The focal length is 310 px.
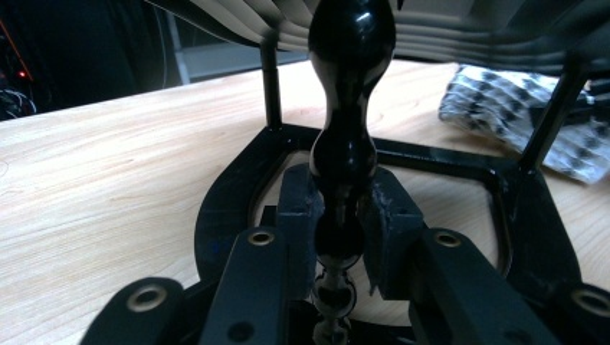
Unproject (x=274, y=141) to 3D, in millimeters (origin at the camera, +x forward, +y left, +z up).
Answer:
(307, 29, 30)

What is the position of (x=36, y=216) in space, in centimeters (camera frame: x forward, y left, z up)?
(25.0, 21.6, -3.6)

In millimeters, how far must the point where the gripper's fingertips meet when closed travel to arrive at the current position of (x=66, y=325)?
182

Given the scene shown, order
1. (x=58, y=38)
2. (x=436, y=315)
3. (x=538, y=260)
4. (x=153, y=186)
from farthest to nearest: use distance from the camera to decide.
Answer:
(x=58, y=38) → (x=153, y=186) → (x=538, y=260) → (x=436, y=315)

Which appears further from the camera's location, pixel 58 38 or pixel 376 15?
pixel 58 38

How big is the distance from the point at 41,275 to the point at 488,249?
308 millimetres

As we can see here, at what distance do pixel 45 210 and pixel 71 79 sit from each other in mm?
1445

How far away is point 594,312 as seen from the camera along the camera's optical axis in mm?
56

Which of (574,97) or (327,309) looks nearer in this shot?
(327,309)

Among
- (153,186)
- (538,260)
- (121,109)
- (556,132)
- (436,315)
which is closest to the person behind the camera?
(436,315)

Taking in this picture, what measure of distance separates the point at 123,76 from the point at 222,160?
4.202 feet

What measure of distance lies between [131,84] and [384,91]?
1.263m

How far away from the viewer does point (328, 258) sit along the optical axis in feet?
0.297

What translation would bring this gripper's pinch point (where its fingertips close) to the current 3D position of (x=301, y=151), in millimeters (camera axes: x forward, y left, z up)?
(197, 13, 27)

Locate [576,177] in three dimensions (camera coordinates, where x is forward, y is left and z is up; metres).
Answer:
(0.271, -0.239, -0.005)

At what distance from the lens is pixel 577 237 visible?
228mm

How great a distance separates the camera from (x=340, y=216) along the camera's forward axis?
0.089 m

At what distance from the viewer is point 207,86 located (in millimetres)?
468

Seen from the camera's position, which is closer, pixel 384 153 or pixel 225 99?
pixel 384 153

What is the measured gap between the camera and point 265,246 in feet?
0.230

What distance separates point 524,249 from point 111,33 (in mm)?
1504

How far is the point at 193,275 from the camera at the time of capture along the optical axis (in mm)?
206

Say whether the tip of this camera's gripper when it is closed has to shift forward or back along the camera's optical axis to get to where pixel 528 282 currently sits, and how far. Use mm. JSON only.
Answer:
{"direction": "forward", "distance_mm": 69}

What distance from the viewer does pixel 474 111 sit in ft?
1.020

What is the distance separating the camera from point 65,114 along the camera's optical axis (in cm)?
40.0

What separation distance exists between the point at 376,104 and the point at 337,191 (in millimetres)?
351

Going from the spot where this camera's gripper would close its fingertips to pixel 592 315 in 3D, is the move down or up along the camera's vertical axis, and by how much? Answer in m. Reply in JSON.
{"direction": "down", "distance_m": 0.019}
